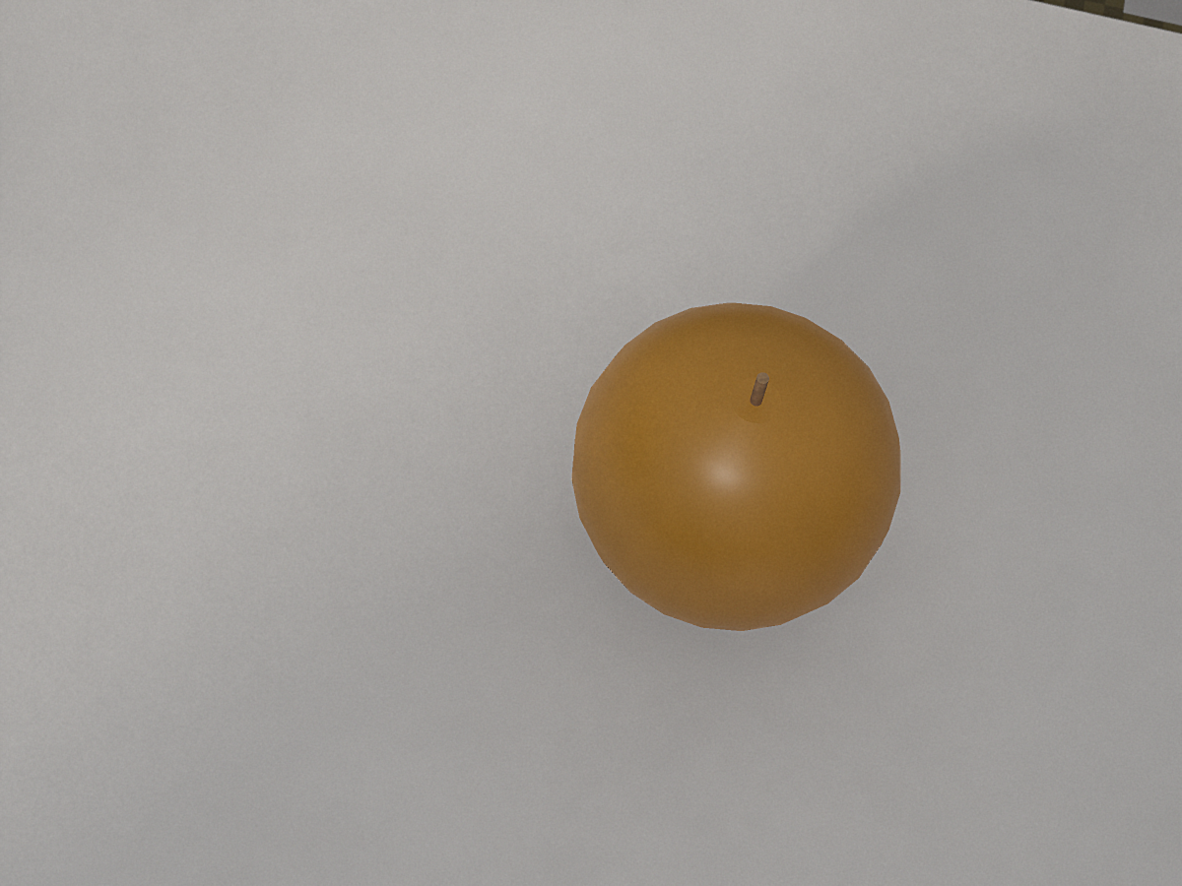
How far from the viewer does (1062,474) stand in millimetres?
471

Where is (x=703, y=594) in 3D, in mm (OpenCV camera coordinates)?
(23, 31, 409)

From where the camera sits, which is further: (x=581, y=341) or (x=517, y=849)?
(x=581, y=341)

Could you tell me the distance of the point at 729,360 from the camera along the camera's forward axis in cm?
40.6

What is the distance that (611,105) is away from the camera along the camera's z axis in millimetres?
507

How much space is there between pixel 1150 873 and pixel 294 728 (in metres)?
0.189

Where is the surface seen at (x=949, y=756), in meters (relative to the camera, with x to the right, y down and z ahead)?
(0.079, 0.069, 0.441)

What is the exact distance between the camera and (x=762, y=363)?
406mm

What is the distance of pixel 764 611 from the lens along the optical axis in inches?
16.25

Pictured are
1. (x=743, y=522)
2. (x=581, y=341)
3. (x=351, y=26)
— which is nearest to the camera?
(x=743, y=522)

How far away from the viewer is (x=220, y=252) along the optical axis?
483 millimetres

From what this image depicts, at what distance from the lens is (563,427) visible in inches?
18.45

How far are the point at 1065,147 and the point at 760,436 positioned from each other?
6.29 inches

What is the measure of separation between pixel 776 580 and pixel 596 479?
0.140 ft

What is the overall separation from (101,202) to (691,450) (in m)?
0.176

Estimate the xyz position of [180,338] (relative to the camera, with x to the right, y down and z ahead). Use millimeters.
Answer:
(-97, -25, 472)

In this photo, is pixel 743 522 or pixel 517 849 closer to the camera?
pixel 743 522

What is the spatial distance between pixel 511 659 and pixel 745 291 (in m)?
0.110

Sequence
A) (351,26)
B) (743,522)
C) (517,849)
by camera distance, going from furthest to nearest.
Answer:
(351,26), (517,849), (743,522)

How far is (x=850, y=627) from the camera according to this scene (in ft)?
1.483

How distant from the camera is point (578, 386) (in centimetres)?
47.3

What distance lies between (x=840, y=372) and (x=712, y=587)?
0.052 metres

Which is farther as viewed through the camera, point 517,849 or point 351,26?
point 351,26
